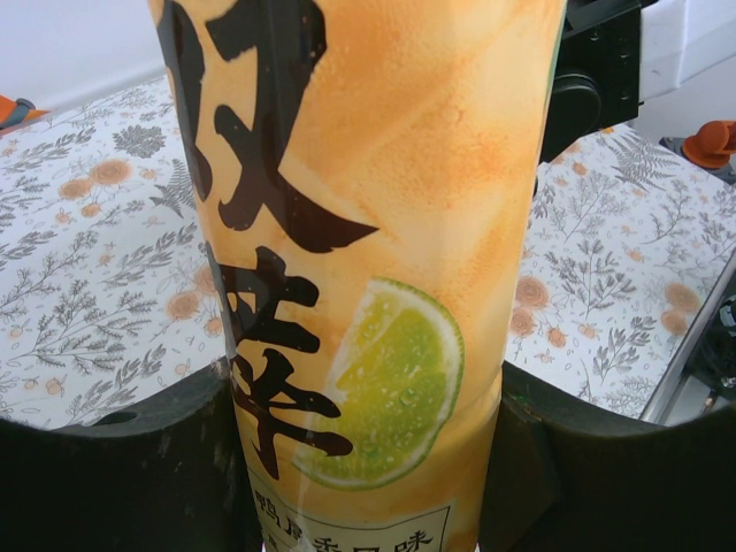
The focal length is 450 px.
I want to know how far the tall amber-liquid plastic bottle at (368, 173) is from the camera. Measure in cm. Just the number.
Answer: 5.4
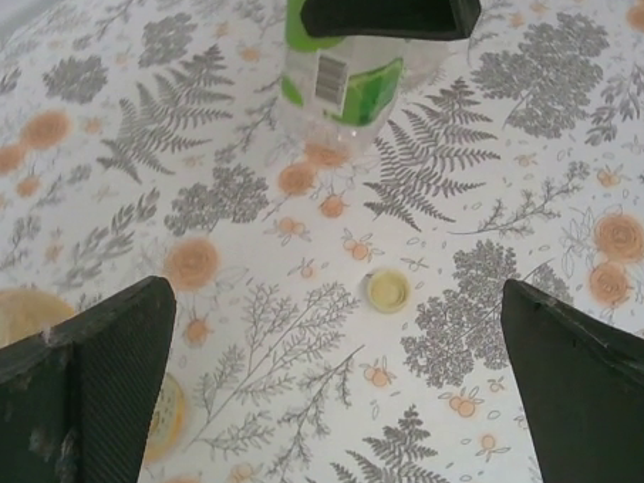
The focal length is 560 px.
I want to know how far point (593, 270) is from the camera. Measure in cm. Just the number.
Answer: 40.8
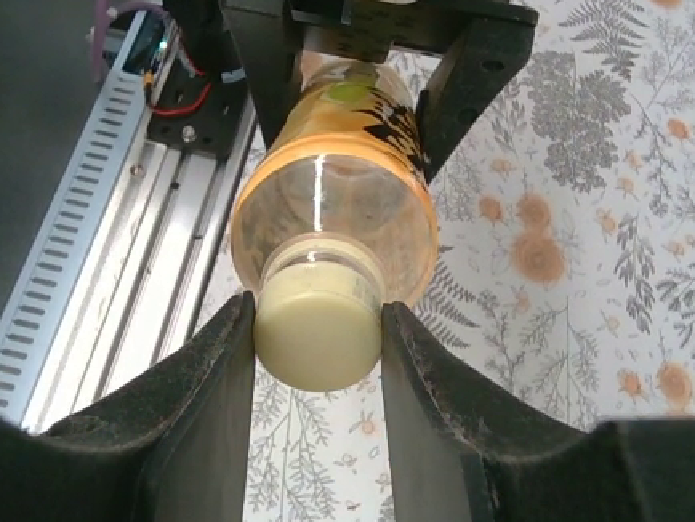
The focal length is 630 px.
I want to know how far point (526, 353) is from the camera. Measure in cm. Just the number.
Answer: 49.7
